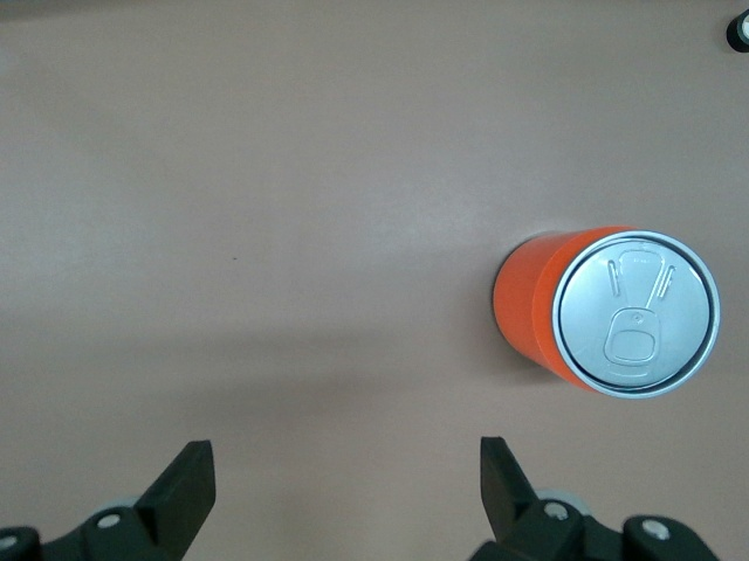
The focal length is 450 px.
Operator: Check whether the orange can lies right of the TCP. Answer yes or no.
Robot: yes
